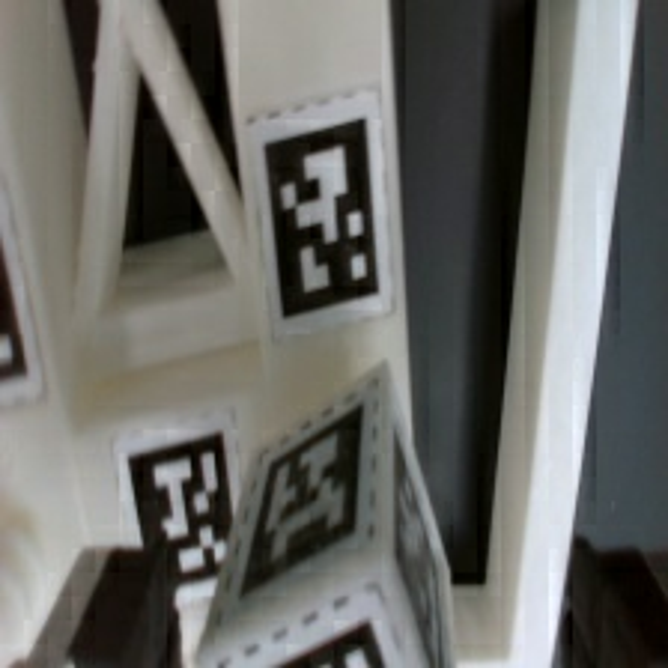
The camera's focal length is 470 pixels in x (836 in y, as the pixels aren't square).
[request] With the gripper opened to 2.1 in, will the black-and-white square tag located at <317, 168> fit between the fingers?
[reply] Yes.
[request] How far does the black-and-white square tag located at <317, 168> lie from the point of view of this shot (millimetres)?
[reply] About 93 mm.
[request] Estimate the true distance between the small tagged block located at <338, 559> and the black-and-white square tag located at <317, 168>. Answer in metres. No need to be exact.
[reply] About 0.04 m.
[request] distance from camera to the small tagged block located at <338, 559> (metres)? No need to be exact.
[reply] About 0.07 m.
